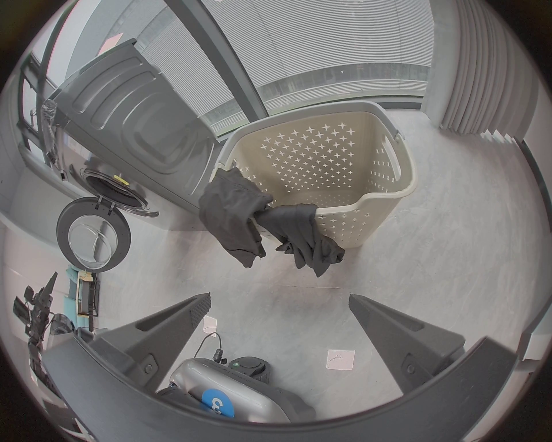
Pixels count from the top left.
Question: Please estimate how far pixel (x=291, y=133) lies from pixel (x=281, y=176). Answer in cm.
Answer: 18.5 cm.

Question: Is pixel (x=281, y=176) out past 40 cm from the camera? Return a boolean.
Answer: True

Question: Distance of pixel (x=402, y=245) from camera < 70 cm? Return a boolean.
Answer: True

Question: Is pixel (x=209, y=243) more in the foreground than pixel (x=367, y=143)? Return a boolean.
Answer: False

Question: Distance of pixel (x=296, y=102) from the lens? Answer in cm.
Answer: 77.2 cm.

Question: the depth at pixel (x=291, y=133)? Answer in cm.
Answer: 35.9 cm.

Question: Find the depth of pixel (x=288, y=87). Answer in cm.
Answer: 68.3 cm.

